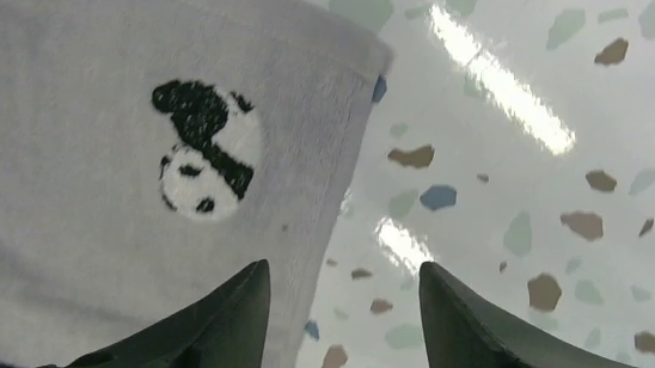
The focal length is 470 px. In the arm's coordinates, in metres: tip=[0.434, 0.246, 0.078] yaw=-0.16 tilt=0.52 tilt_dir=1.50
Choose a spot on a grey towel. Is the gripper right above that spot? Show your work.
Grey towel: pixel (161, 112)
Where the gripper would land: (353, 203)
Gap right in the image: about -0.082 m
Gap up in the image: about 0.040 m
Image right, in the arm's axes = (cos(yaw), sin(yaw)) = (cos(-0.16), sin(-0.16)) = (0.987, -0.159)
Image up, in the arm's axes = (-sin(yaw), cos(yaw)) = (0.159, 0.987)
Move = gap right * image right + gap up * image up = -0.082 * (0.987, -0.159) + 0.040 * (0.159, 0.987) = (-0.075, 0.053) m
Goal = tip + move = (0.434, 0.246) + (-0.075, 0.053) = (0.359, 0.299) m
Distance to move = sqrt((-0.075)^2 + 0.053^2) = 0.092 m
Lined up (within 0.02 m)? 0.092 >= 0.02, so no
